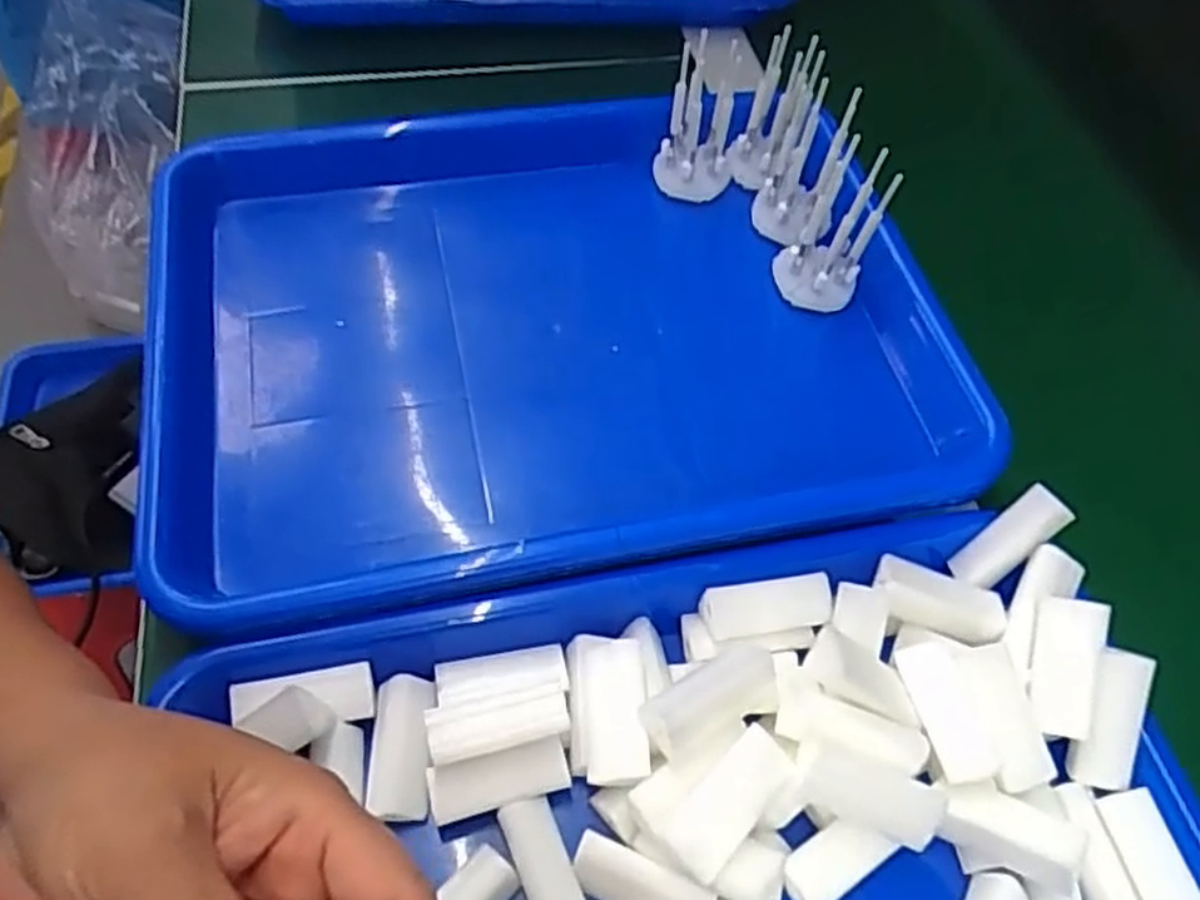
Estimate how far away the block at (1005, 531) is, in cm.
33.1
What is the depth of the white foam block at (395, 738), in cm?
30.2
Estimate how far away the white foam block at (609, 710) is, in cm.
30.0
